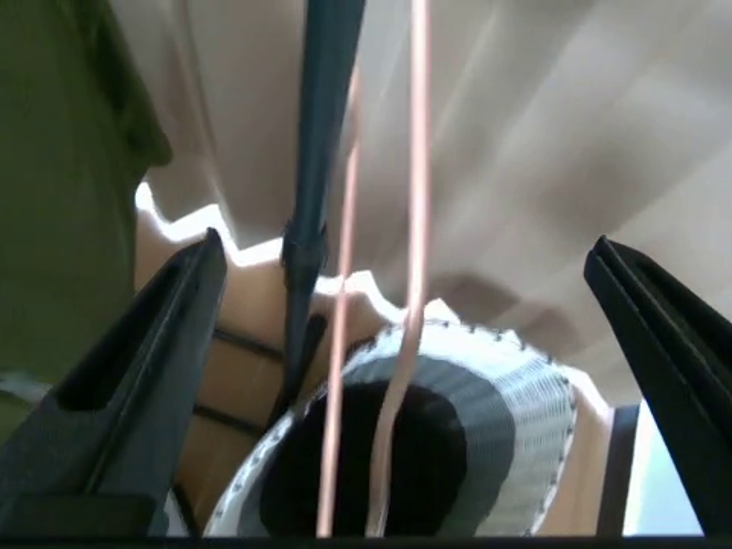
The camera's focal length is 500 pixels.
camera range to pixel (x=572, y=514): 106.8 centimeters
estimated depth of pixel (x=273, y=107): 59.7 centimeters
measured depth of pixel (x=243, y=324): 105.8 centimeters
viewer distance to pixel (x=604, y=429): 114.4 centimeters
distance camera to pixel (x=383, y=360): 83.7 centimeters
